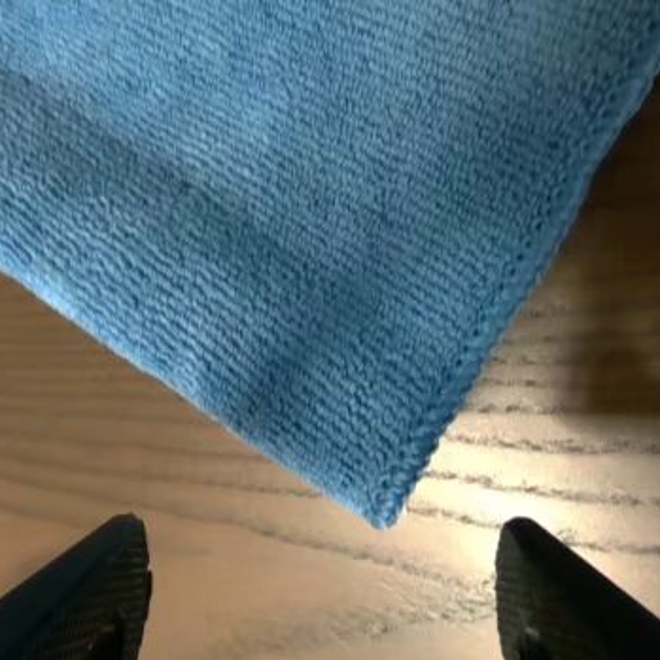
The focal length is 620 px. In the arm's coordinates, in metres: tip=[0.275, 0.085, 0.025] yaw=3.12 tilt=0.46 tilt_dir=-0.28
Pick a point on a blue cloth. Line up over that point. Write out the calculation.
Blue cloth: at (271, 178)
Going straight down, the gripper lands at: (357, 510)
Offset right in the image ≈ -0.025 m
Offset up in the image ≈ 0.055 m
Image right, in the arm's axes = (cos(yaw), sin(yaw)) = (cos(3.12), sin(3.12)) = (-1.000, 0.022)
Image up, in the arm's axes = (-sin(yaw), cos(yaw)) = (-0.022, -1.000)
Move = offset right × image right + offset up × image up = -0.025 × (-1.000, 0.022) + 0.055 × (-0.022, -1.000) = (0.024, -0.056) m
Goal = tip + move = (0.275, 0.085) + (0.024, -0.056) = (0.299, 0.029) m
Length of the move = √(0.024² + (-0.056)²) = 0.061 m
Lined up to begin with (within 0.02 m)? 0.061 ≥ 0.02, so no
